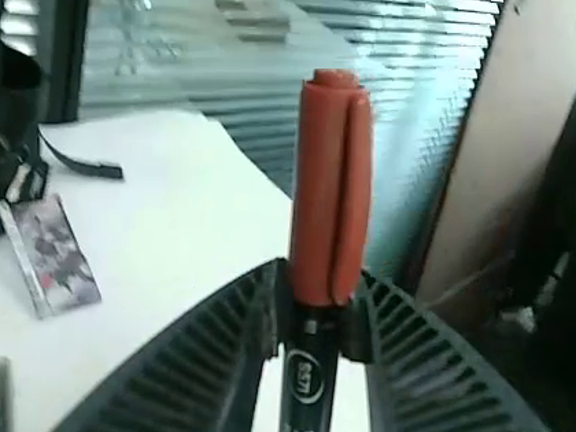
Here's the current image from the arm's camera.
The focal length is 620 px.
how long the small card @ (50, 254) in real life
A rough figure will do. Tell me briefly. It comes to about 3 inches.
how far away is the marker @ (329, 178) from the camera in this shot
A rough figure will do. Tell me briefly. 5 inches from the camera.
